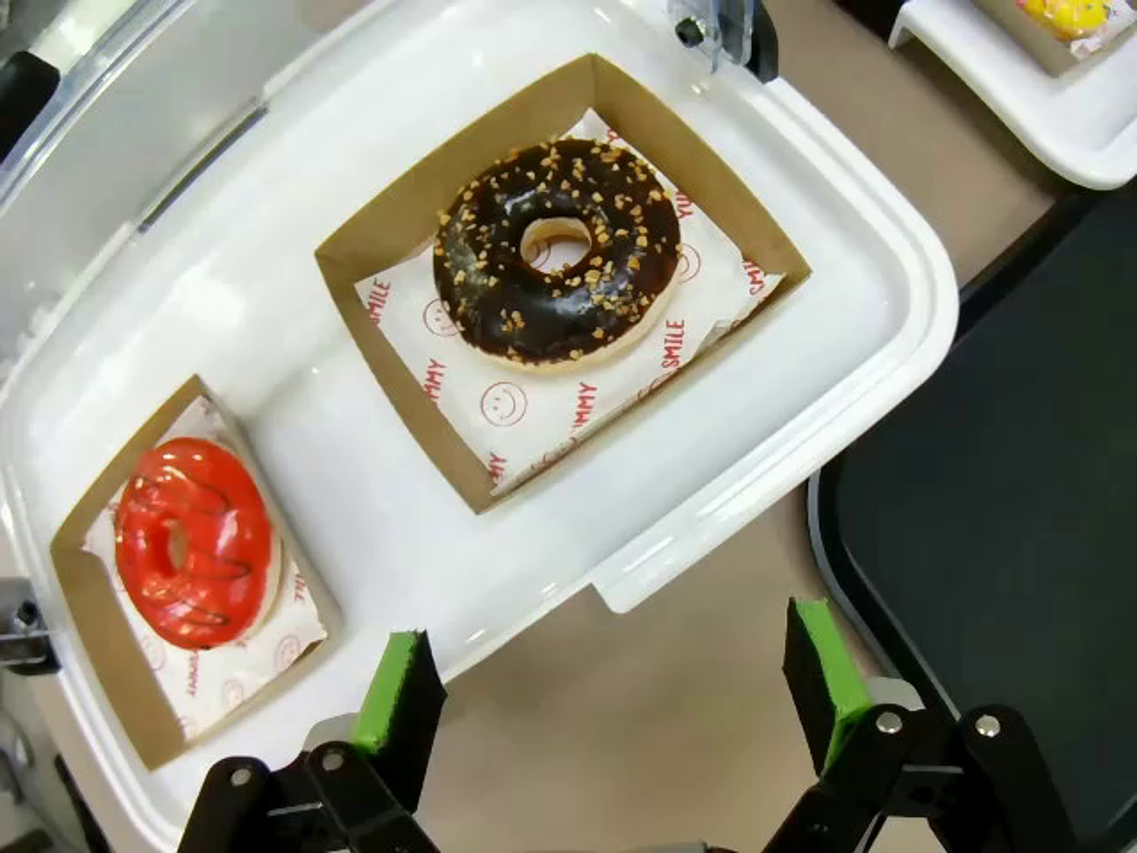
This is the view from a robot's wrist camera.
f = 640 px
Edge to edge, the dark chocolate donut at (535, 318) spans 9.1 cm.
